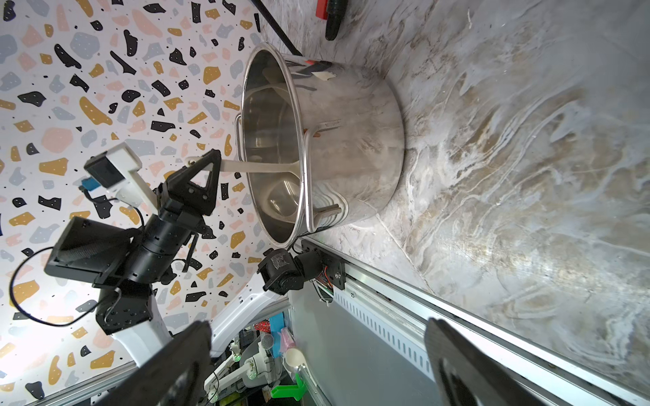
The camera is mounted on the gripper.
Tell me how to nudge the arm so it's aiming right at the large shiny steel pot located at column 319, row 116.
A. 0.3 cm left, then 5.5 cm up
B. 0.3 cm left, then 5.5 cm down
A
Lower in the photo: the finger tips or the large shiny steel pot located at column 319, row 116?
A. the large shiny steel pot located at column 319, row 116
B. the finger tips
B
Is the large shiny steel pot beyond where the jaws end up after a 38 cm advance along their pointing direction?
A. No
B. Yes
A
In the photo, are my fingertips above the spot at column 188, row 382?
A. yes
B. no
A
